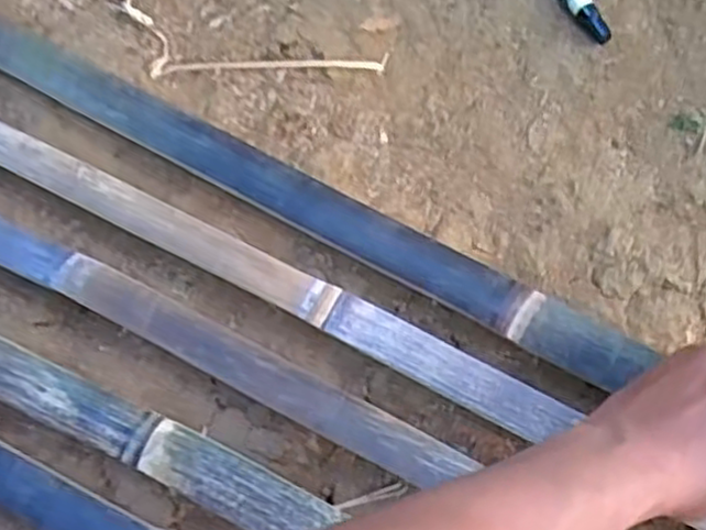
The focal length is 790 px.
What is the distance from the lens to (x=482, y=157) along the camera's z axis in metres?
0.540

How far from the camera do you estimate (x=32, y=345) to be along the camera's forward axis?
1.733ft

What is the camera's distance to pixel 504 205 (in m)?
0.524

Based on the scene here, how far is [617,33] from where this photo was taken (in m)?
0.566

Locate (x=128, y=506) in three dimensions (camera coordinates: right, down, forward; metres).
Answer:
(-0.124, 0.138, 0.464)

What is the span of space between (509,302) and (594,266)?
7.6cm

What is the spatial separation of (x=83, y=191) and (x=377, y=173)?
180mm

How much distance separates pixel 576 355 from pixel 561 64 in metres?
0.224

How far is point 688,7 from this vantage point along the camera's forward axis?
56.7 centimetres

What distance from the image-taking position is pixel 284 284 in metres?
0.483

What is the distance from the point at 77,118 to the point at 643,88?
1.235 ft

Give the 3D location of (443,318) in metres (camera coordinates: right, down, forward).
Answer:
(0.059, 0.034, 0.501)

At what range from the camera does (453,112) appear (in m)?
0.559

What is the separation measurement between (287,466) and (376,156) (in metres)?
0.215

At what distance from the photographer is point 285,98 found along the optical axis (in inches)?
23.03

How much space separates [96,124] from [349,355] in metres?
0.230

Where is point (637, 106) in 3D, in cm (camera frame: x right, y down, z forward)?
(19.5, -10.8, 54.1)

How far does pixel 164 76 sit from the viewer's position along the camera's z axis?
0.609 metres
